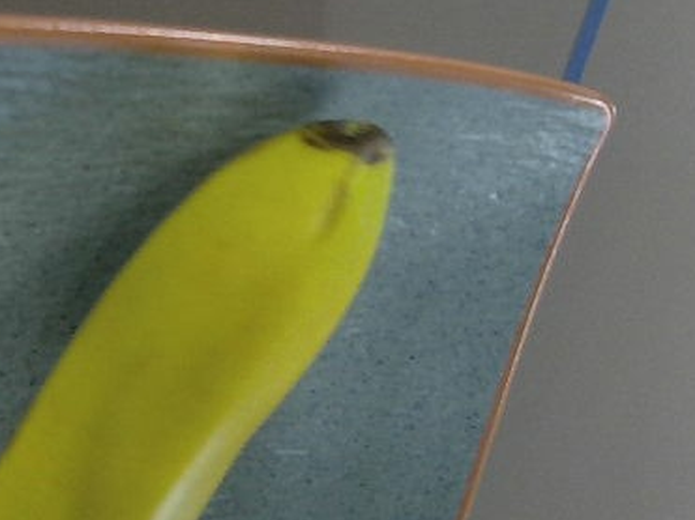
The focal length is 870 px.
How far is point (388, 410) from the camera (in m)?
0.21
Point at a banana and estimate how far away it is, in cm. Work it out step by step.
Pixel: (229, 300)
Edge pixels: (96, 307), (263, 421)
Apparent size = sqrt((263 - 96)^2 + (421 - 307)^2) = 202 px
Actual size ≈ 3.5 cm
Depth = focal length * actual size / apparent size = 870 * 3.5 / 202 = 15.1 cm
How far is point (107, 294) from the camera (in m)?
0.15
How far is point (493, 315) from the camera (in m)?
0.21
